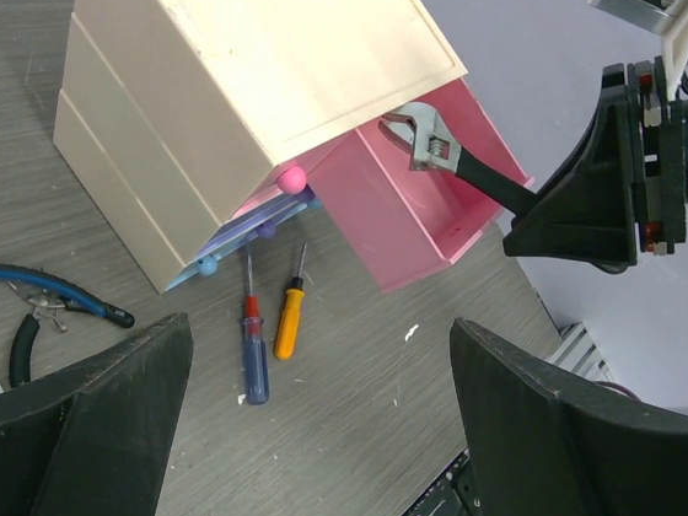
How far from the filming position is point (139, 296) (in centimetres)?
42.4

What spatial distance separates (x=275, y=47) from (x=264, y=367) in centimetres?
28.7

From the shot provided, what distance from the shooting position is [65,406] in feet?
0.25

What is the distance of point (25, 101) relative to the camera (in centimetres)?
42.6

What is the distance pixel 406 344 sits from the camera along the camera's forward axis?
582 millimetres

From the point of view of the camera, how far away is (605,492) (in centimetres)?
6.8

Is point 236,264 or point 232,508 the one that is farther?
point 236,264

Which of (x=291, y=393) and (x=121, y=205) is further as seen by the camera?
(x=291, y=393)

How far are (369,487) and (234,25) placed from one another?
0.43m

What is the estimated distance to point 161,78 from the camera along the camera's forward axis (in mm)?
279

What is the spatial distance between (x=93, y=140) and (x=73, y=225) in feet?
0.29

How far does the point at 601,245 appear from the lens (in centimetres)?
29.8

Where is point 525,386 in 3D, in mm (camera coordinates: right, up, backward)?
(36, -25, -95)

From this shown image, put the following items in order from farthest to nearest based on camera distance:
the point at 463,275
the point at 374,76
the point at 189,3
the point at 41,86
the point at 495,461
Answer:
the point at 463,275
the point at 41,86
the point at 374,76
the point at 189,3
the point at 495,461

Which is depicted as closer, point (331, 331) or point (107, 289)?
point (107, 289)

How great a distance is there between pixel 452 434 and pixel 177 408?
1.652 ft

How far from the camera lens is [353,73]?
1.047 ft

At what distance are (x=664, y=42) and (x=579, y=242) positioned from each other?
0.382 feet

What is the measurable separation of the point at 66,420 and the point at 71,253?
0.38 metres

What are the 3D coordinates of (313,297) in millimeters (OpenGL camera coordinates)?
(-33, -44, -530)

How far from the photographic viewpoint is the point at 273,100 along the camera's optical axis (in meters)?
0.27

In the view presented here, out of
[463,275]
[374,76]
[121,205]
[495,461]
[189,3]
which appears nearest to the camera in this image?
[495,461]

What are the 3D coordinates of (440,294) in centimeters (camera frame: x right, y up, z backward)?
(12.8, -4.9, -64.8)
